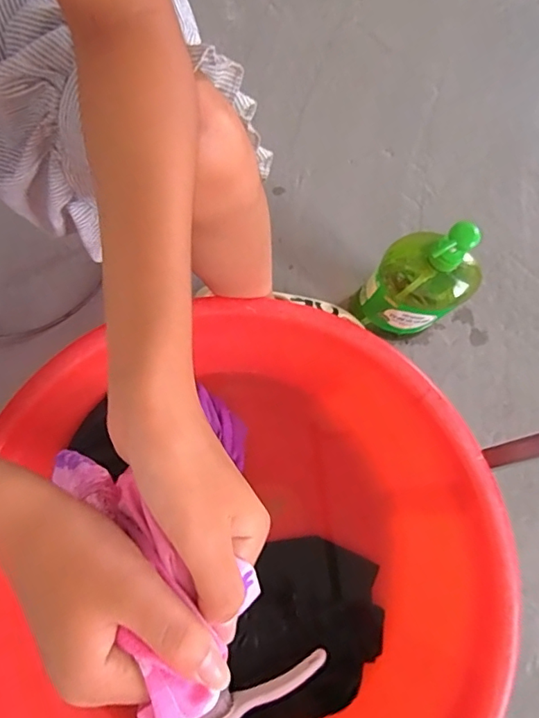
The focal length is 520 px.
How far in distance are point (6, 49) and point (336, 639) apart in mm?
736

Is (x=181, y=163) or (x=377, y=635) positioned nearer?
(x=181, y=163)

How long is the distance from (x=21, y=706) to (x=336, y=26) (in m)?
1.117

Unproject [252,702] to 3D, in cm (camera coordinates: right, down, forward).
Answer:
(-2.1, 40.0, 62.9)

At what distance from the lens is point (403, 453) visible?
66.0 centimetres

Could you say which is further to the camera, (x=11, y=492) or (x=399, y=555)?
(x=399, y=555)

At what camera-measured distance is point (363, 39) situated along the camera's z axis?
932mm

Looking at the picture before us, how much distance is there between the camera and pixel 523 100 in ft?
3.048

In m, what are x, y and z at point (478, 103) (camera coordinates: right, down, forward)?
(0.371, -0.455, 0.919)

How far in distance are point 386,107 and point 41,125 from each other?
2.328ft

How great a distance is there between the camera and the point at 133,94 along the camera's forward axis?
0.255m

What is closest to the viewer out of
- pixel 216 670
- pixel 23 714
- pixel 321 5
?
pixel 216 670

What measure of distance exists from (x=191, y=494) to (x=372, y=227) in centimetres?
70.3

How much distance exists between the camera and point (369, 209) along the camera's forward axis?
2.766ft

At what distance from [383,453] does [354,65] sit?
0.684 metres

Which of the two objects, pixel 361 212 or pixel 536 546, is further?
pixel 361 212

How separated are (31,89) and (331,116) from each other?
2.149 feet

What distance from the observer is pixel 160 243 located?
24.4 centimetres

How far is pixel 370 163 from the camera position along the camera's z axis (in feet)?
2.832

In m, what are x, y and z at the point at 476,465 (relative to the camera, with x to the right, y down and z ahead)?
(0.222, 0.113, 0.582)

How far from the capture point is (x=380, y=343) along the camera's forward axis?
23.48 inches

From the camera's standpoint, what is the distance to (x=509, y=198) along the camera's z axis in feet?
2.867

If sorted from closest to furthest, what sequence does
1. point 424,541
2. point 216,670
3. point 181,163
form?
1. point 216,670
2. point 181,163
3. point 424,541
